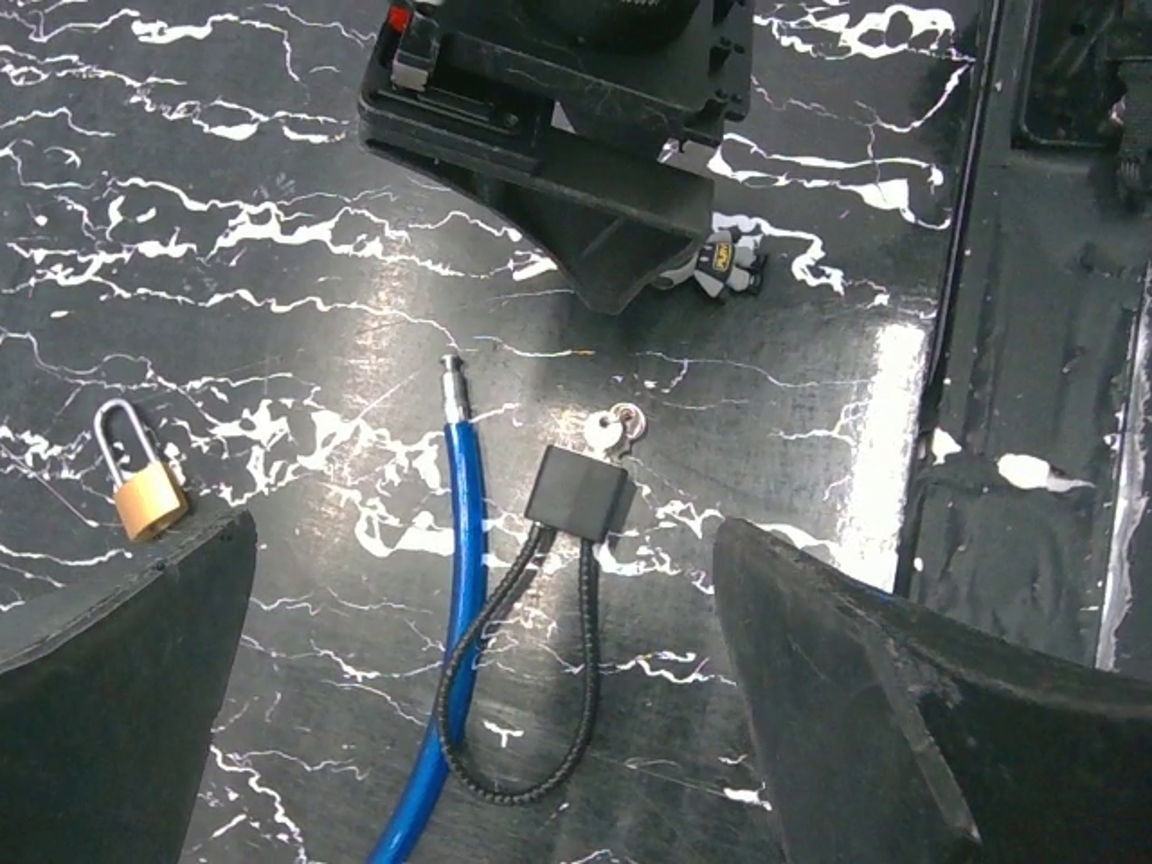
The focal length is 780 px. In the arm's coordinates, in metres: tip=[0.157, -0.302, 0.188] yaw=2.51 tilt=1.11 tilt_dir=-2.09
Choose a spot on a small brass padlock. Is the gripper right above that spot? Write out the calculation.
Small brass padlock: pixel (148, 495)
Going straight down, the gripper lands at: (579, 573)
Offset right in the image ≈ -0.198 m
Offset up in the image ≈ 0.037 m
Image right, in the arm's axes = (cos(yaw), sin(yaw)) = (cos(2.51), sin(2.51)) = (-0.807, 0.590)
Image up, in the arm's axes = (-sin(yaw), cos(yaw)) = (-0.590, -0.807)
Move = offset right · image right + offset up · image up = -0.198 · (-0.807, 0.590) + 0.037 · (-0.590, -0.807) = (0.138, -0.147) m
Target = tip + move = (0.157, -0.302) + (0.138, -0.147) = (0.295, -0.449) m
Length of the move = √(0.138² + (-0.147)²) = 0.202 m
Lined up (within 0.02 m)? 0.202 ≥ 0.02, so no
